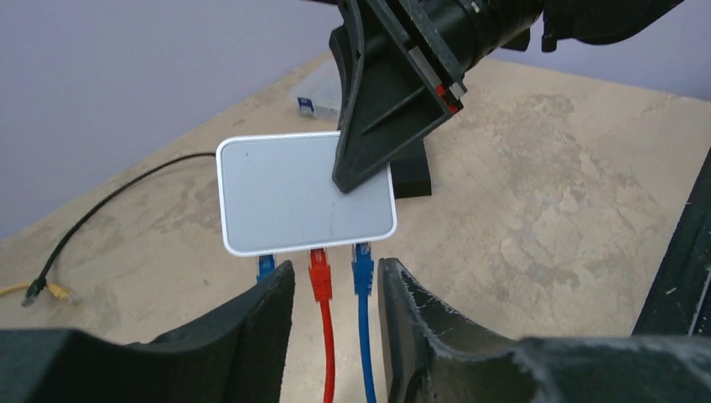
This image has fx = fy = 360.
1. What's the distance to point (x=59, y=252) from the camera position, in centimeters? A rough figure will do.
48 centimetres
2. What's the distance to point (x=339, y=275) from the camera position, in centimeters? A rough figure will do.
39 centimetres
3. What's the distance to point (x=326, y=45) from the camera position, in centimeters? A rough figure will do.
82 centimetres
